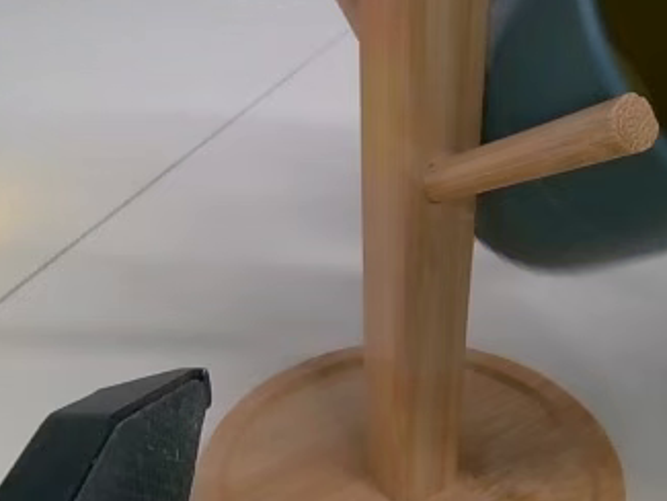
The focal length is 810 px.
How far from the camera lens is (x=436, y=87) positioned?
18.4cm

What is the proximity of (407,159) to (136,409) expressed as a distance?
12.0cm

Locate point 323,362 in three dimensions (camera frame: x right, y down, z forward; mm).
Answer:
(-3, 40, 290)

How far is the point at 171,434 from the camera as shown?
92 millimetres

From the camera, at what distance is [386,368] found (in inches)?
8.65

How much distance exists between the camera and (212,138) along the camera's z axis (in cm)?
50.9

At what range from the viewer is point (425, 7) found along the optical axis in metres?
0.177

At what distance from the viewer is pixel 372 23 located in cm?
18.2

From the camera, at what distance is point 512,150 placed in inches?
6.26

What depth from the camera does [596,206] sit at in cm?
16.8

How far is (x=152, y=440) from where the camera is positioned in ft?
0.280

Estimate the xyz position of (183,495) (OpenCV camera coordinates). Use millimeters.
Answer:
(-18, 29, 95)

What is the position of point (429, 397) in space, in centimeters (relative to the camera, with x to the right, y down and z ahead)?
(2.7, 4.1, 22.3)
